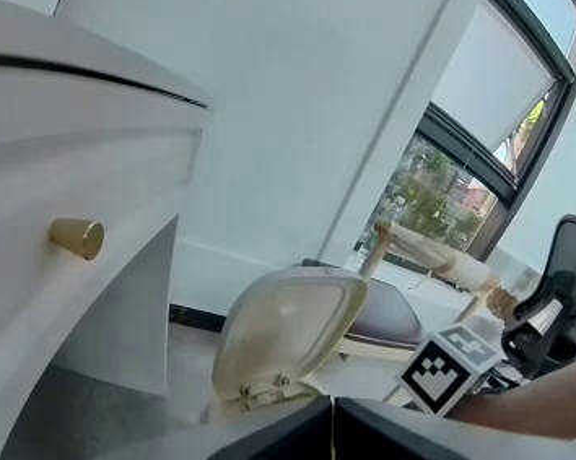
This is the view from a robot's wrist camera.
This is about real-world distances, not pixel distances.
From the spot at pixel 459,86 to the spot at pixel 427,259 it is 46.2 inches.
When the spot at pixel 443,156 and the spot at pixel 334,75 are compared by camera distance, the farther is the spot at pixel 443,156.
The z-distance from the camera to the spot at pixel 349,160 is 28.6 inches.
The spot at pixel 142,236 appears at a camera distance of 9.6 inches.
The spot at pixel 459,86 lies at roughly 39.4 inches from the camera.
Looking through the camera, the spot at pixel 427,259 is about 14.6 inches away.
